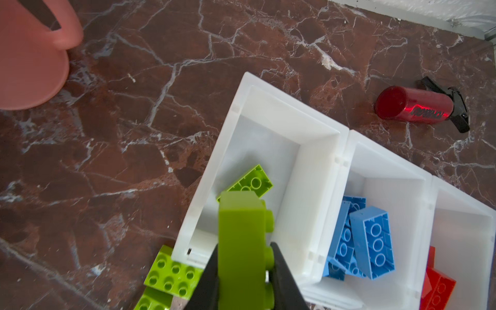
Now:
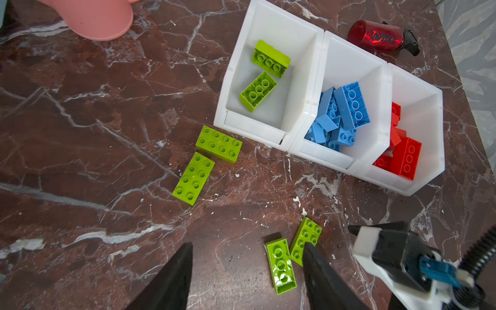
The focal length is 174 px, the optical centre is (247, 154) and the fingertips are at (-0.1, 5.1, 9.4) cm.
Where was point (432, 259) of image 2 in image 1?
out of view
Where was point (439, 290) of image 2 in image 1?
out of view
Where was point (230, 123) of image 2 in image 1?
[196, 259]
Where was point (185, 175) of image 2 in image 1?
out of view
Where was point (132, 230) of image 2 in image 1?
out of view
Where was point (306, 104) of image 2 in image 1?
[308, 260]
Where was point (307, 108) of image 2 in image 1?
[309, 267]
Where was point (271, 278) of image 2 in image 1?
out of view
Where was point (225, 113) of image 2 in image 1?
[187, 251]
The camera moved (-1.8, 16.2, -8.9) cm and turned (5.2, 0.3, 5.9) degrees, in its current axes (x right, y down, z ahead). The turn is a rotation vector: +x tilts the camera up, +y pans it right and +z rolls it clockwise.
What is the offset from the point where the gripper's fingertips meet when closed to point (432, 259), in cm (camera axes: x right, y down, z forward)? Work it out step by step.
Match in image 1: out of view, so can't triangulate
Depth ≈ 13.0 cm
Right of the camera ≈ 13.9 cm
Down from the camera ≈ 7.4 cm
From the fingertips = (right, down, depth) - fingertips = (13.9, 7.4, 13.0) - (-0.1, 5.1, 9.4) = (14.0, 2.3, 3.6) cm
If I closed now, would that point be between the fingertips? no
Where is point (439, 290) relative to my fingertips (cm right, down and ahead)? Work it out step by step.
Match in image 1: out of view, so can't triangulate
Depth ≈ 14.0 cm
Right of the camera ≈ 15.5 cm
Down from the camera ≈ 10.3 cm
From the fingertips = (right, down, depth) - fingertips = (15.5, 10.3, 14.0) - (-0.1, 5.1, 9.4) = (15.6, 5.2, 4.6) cm
If I closed now, would that point be between the fingertips? no
